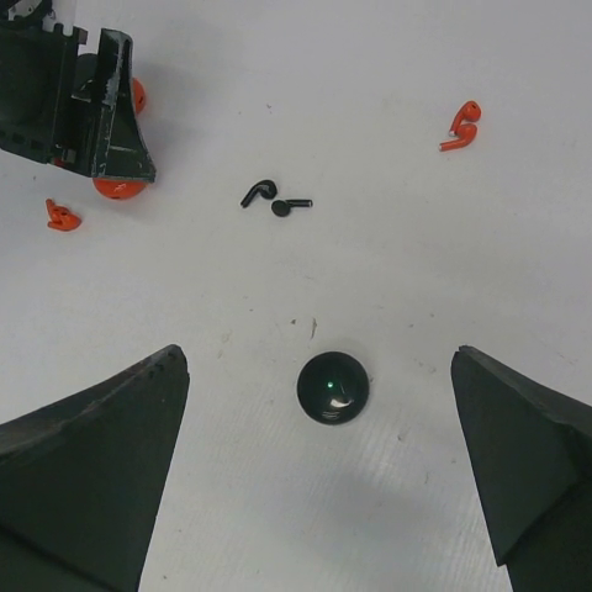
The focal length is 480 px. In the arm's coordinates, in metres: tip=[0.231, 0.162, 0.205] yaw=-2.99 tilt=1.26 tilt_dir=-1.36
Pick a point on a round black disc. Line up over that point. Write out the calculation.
Round black disc: at (332, 387)
Going straight down, the gripper lands at: (373, 427)
Gap right in the image ≈ -0.025 m
Gap up in the image ≈ 0.023 m
Image right, in the arm's axes = (cos(yaw), sin(yaw)) = (cos(-2.99), sin(-2.99)) = (-0.989, -0.151)
Image up, in the arm's axes = (-sin(yaw), cos(yaw)) = (0.151, -0.989)
Move = gap right × image right + gap up × image up = -0.025 × (-0.989, -0.151) + 0.023 × (0.151, -0.989) = (0.028, -0.019) m
New position = tip + move = (0.231, 0.162) + (0.028, -0.019) = (0.259, 0.143) m
Distance to move = √(0.028² + (-0.019)²) = 0.034 m
Already lined up (within 0.02 m)? 0.034 ≥ 0.02, so no
